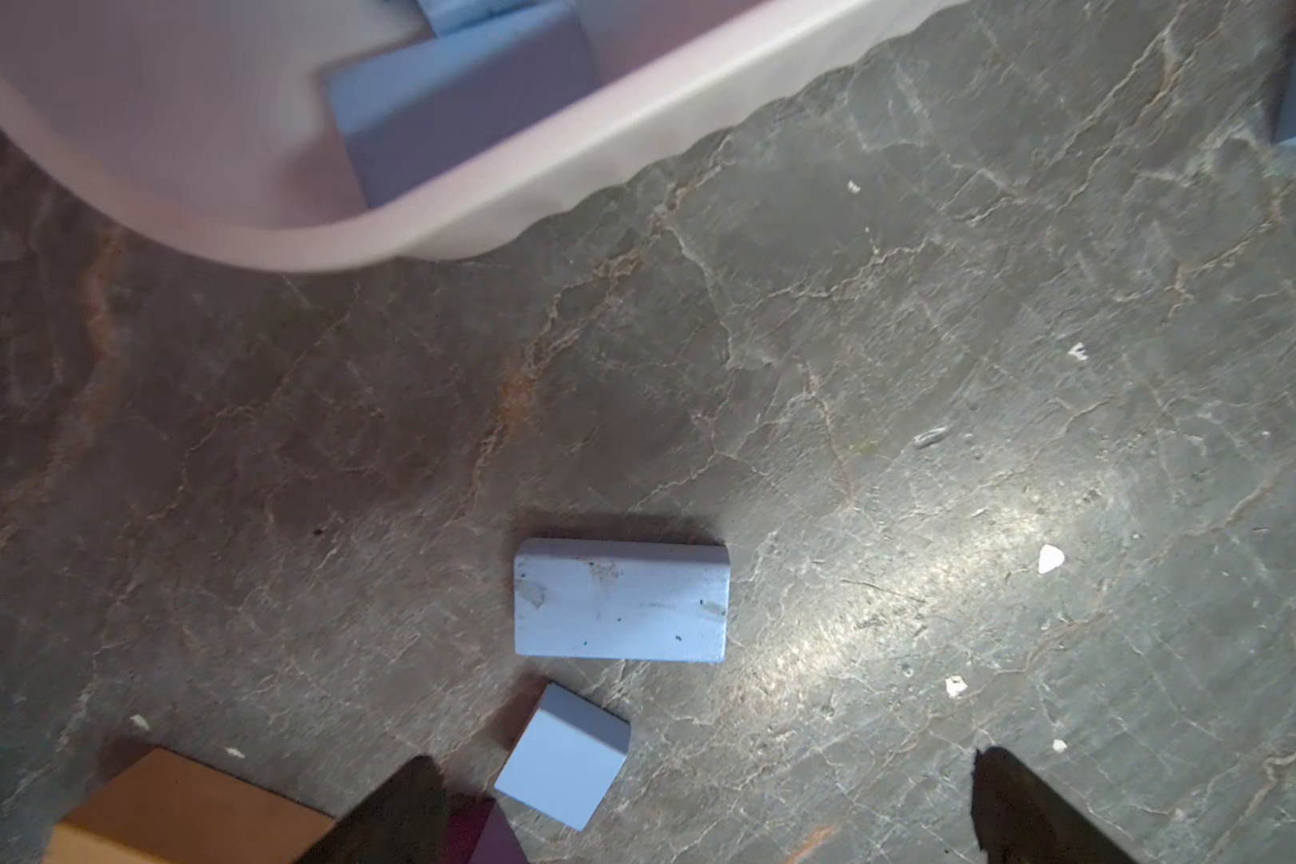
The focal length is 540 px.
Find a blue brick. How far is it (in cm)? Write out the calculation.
Pixel: (563, 765)
Edge pixels: (522, 735), (611, 783)
Size in the image = sqrt((611 - 522)**2 + (783 - 735)**2) = 101 px
True size ~ 3.0 cm
Depth = focal length * true size / size in the image = 540 * 3.0 / 101 = 16.0 cm
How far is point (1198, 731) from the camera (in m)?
0.183
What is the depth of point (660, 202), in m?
0.145
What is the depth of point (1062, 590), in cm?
17.1
